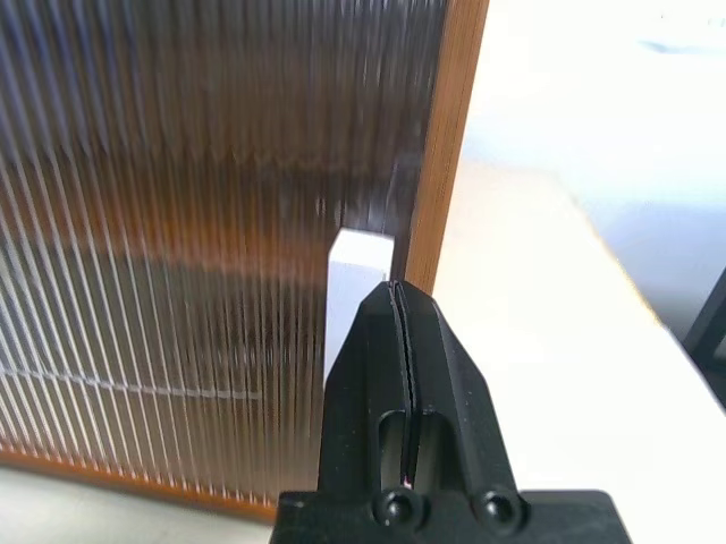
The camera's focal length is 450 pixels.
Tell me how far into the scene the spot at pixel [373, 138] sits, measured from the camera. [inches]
4.5 inches
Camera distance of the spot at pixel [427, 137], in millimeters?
110 millimeters
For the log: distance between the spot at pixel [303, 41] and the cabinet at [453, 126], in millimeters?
42 millimeters
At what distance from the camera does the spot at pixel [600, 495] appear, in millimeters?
63 millimeters
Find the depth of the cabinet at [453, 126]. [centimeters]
10.9 centimeters
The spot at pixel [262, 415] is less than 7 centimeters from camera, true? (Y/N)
N
